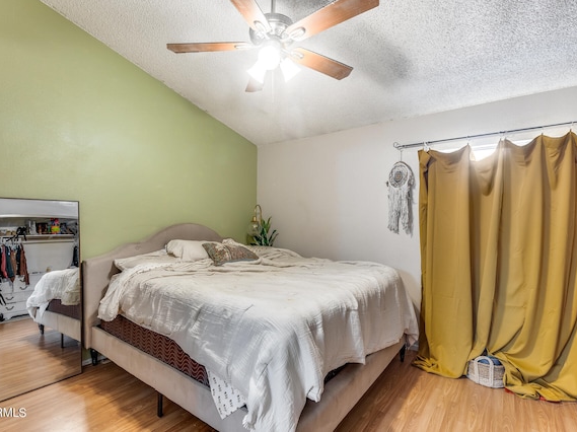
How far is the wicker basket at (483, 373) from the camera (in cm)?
230.7
